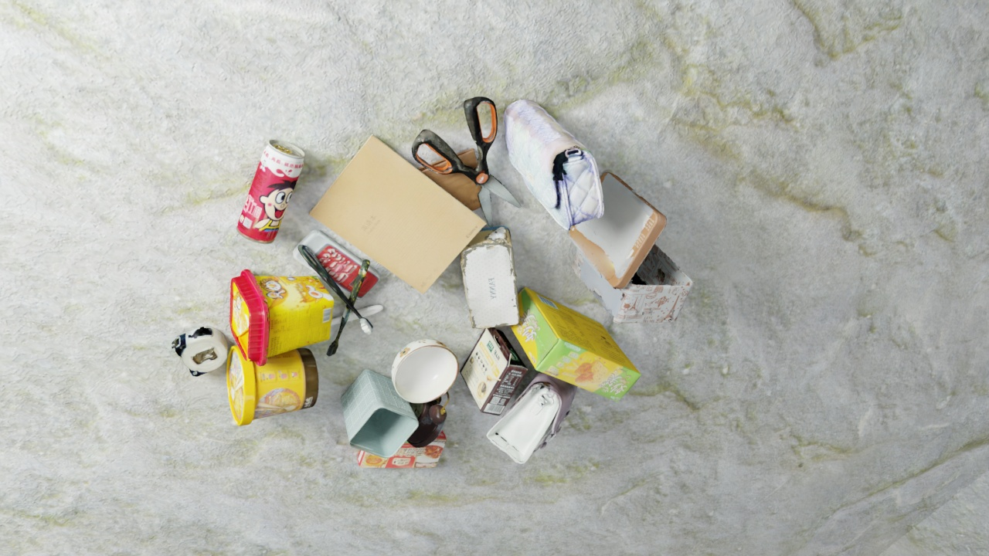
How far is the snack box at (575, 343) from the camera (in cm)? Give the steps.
Opposite edges: (511, 326), (633, 385)
True size parallel to the image plane ~ 23.5 cm
Apparent size = sqrt((633 - 511)**2 + (385 - 326)**2) = 136 px
Focal length ~ 710 px
Depth = focal length * true size / apparent size = 710 * 23.5 / 136 = 122.7 cm
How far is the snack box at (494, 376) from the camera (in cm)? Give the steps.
Opposite edges: (512, 346), (477, 405)
True size parallel to the image plane ~ 11.9 cm
Apparent size = sqrt((512 - 477)**2 + (405 - 346)**2) = 69 px
Depth = focal length * true size / apparent size = 710 * 11.9 / 69 = 122.4 cm
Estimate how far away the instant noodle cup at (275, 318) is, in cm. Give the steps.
Opposite edges: (229, 317), (332, 317)
True size parallel to the image plane ~ 14.9 cm
Apparent size = 332 - 229 = 103 px
Depth = focal length * true size / apparent size = 710 * 14.9 / 103 = 102.7 cm
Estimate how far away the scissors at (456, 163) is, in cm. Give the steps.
Opposite edges: (426, 129), (491, 225)
True size parallel to the image plane ~ 17.0 cm
Apparent size = sqrt((491 - 426)**2 + (225 - 129)**2) = 116 px
Depth = focal length * true size / apparent size = 710 * 17.0 / 116 = 104.1 cm
